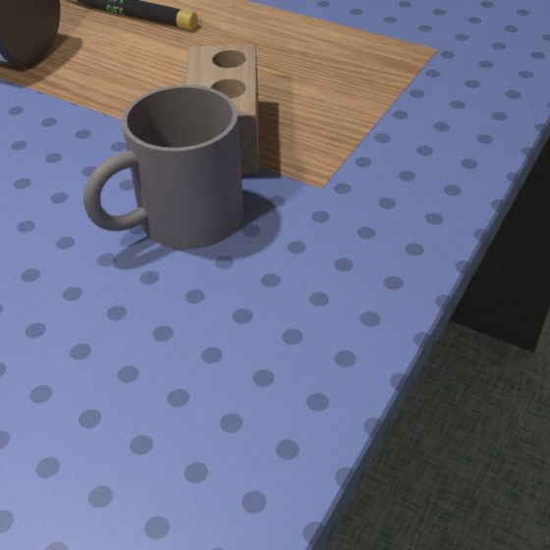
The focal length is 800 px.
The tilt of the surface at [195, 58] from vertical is 90°.
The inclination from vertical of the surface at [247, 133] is 0°.
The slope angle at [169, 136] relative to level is 90°.
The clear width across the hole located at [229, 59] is 25 mm.
